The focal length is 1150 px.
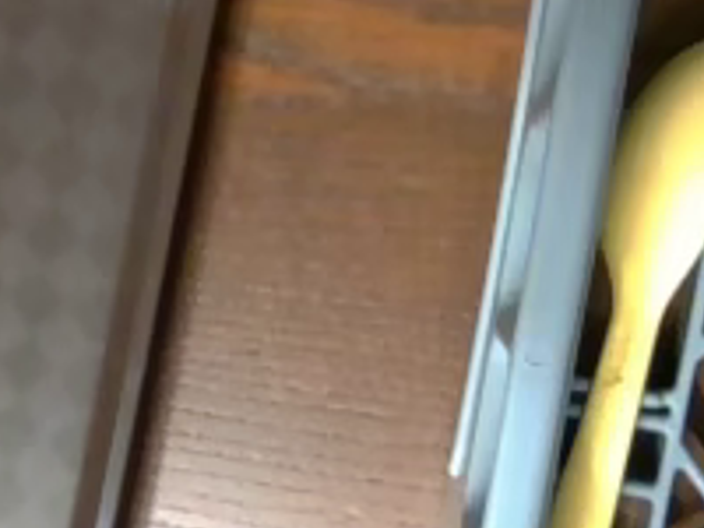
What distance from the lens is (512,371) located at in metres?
0.182

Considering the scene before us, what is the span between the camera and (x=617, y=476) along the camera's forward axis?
24.8 cm

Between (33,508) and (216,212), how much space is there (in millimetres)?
92

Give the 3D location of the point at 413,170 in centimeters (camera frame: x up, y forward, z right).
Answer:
(2.2, 28.3, 1.4)

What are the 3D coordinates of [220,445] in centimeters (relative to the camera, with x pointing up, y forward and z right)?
(-4.7, 29.1, -3.4)

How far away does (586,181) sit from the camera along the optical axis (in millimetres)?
179

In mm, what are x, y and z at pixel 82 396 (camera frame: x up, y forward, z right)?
(-34, 292, -70)

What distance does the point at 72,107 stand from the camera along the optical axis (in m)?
0.290

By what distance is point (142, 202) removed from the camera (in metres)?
0.288

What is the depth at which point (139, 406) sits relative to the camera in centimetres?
29.2

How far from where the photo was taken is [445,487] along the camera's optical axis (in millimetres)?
284

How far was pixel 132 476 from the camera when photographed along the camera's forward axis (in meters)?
0.293

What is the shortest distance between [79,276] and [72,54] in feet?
0.181

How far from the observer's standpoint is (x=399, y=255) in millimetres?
284

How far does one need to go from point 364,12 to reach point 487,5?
29 mm

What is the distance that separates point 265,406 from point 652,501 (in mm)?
96

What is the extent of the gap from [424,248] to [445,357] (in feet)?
0.089
